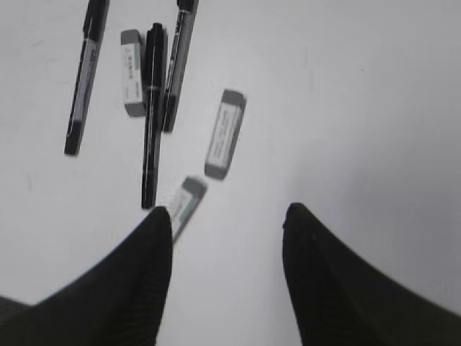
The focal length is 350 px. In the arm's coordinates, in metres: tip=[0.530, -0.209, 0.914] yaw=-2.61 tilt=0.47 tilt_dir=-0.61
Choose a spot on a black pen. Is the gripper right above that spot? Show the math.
Black pen: at (95, 19)
Spot straight below the gripper: (263, 194)
Error right in the picture ≈ -0.127 m
Error up in the picture ≈ 0.131 m
Picture right, in the arm's axes = (cos(yaw), sin(yaw)) = (cos(-2.61), sin(-2.61)) = (-0.862, -0.507)
Picture up, in the arm's axes = (-sin(yaw), cos(yaw)) = (0.507, -0.862)
Move = error right × picture right + error up × picture up = -0.127 × (-0.862, -0.507) + 0.131 × (0.507, -0.862) = (0.176, -0.049) m
Goal = tip + move = (0.530, -0.209) + (0.176, -0.049) = (0.706, -0.258) m
Distance to move = √(0.176² + (-0.049)²) = 0.183 m
Lined up (within 0.02 m)? 0.183 ≥ 0.02, so no
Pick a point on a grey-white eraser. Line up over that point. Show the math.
Grey-white eraser: at (132, 43)
Spot straight below the gripper: (263, 194)
Error right in the picture ≈ -0.096 m
Error up in the picture ≈ 0.110 m
Picture right, in the arm's axes = (cos(yaw), sin(yaw)) = (cos(-2.61), sin(-2.61)) = (-0.862, -0.507)
Picture up, in the arm's axes = (-sin(yaw), cos(yaw)) = (0.507, -0.862)
Move = error right × picture right + error up × picture up = -0.096 × (-0.862, -0.507) + 0.110 × (0.507, -0.862) = (0.139, -0.046) m
Goal = tip + move = (0.530, -0.209) + (0.139, -0.046) = (0.669, -0.255) m
Distance to move = √(0.139² + (-0.046)²) = 0.146 m
Lined up to begin with (within 0.02 m)? 0.146 ≥ 0.02, so no
